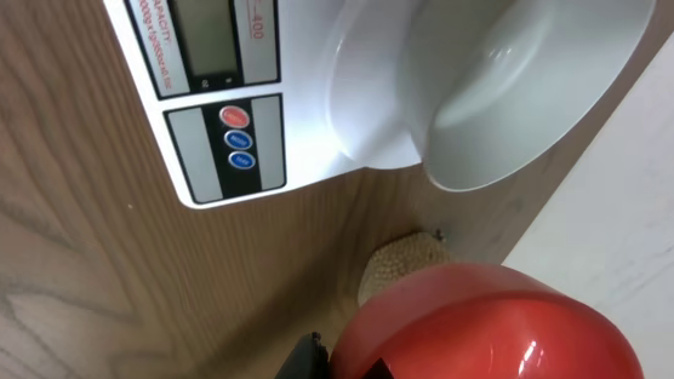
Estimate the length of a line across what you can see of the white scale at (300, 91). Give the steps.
Physical size ≈ 22.5 cm
Opposite edges: (143, 104), (593, 104)
Size in the image = 593 - 143 = 450 px
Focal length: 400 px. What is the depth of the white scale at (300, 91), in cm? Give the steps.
Distance from the camera = focal length × physical size / size in the image = 400 × 22.5 / 450 = 20.0 cm
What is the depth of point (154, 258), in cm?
27.1
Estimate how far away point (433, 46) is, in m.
0.158
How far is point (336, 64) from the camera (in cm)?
17.5
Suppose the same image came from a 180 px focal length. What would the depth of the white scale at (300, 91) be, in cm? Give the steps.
Distance from the camera = focal length × physical size / size in the image = 180 × 22.5 / 450 = 9.0 cm
